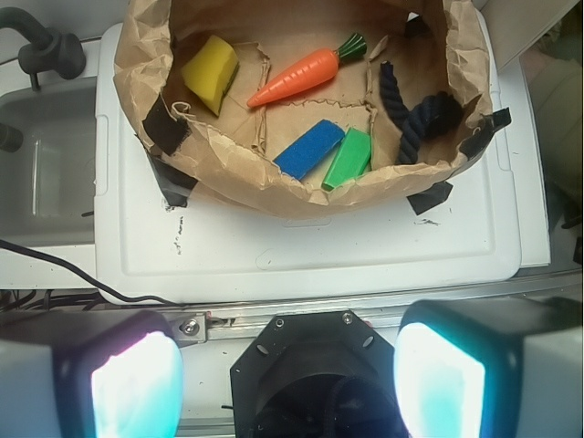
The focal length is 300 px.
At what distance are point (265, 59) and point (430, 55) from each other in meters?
0.156

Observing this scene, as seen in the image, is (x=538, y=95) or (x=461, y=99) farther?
(x=538, y=95)

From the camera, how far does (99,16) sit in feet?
0.947

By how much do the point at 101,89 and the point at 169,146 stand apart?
0.625 ft

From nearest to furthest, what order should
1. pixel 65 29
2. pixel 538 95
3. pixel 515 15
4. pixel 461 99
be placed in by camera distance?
1. pixel 461 99
2. pixel 515 15
3. pixel 65 29
4. pixel 538 95

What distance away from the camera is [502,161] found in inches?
11.00

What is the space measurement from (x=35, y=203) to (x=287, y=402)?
349 mm

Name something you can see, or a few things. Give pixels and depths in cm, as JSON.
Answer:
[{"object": "grey sink", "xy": [45, 156], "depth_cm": 33.3}]

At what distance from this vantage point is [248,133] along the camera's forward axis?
286 millimetres

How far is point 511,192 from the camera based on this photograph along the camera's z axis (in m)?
0.276

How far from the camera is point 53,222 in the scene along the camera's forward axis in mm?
331

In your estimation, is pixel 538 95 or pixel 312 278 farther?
pixel 538 95

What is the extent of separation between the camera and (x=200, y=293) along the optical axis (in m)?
0.278

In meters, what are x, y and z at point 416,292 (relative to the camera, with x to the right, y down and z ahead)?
(0.128, 0.063, 0.273)

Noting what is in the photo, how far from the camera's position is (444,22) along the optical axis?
193mm

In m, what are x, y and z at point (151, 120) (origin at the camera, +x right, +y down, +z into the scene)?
(-0.074, -0.060, 0.172)

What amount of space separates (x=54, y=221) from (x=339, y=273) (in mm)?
322

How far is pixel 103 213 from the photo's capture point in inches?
11.25
